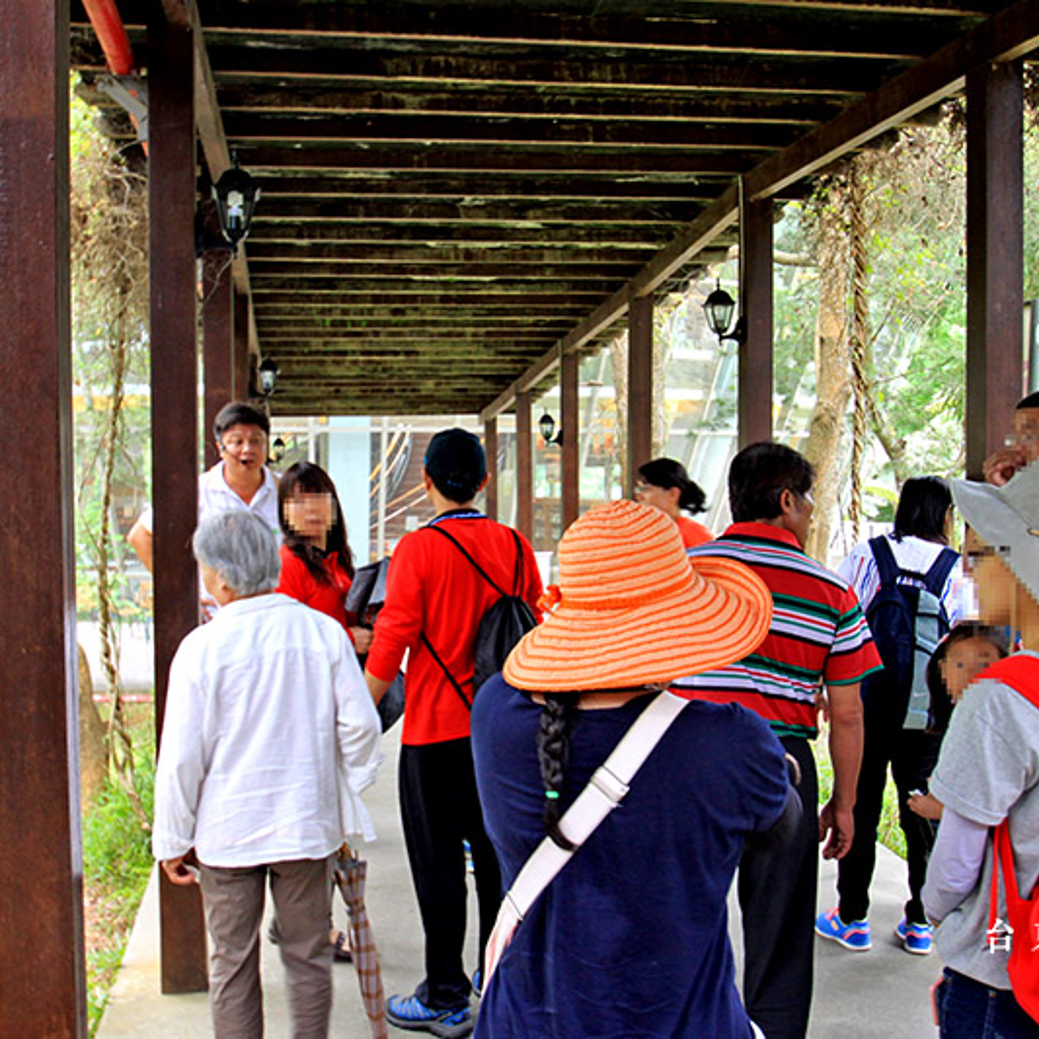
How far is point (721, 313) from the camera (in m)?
7.293
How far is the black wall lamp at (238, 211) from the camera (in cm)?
498.0
